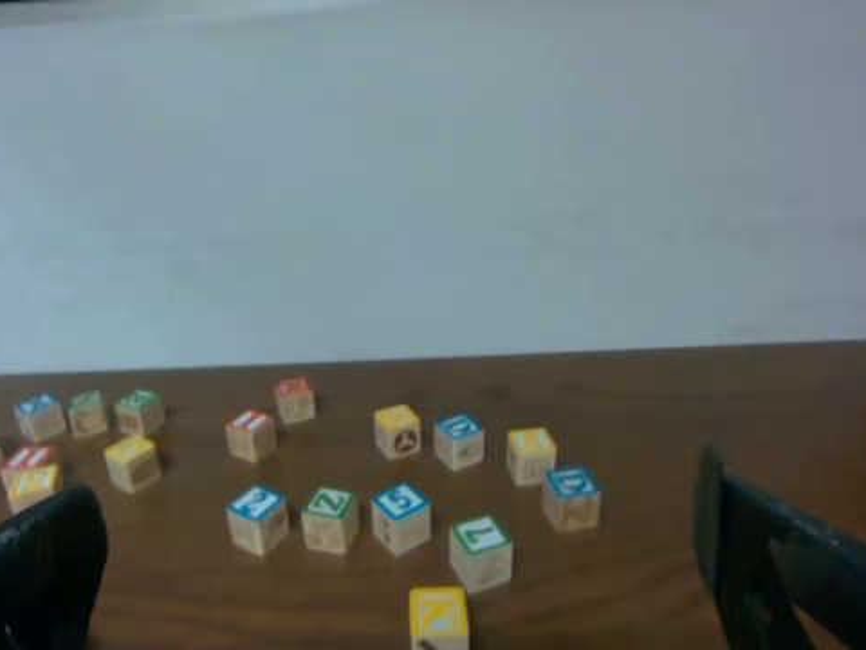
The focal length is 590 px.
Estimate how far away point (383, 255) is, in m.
0.606
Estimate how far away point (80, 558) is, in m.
0.085
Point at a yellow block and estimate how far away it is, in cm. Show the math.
Position in the image: (437, 602)
Endpoints: (410, 612), (466, 612)
Apparent span = 466 - 410 = 56 px
Real span ≈ 2.9 cm
Distance = focal length × real span / apparent span = 590 × 2.9 / 56 = 30.6 cm
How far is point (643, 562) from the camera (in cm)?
37.0
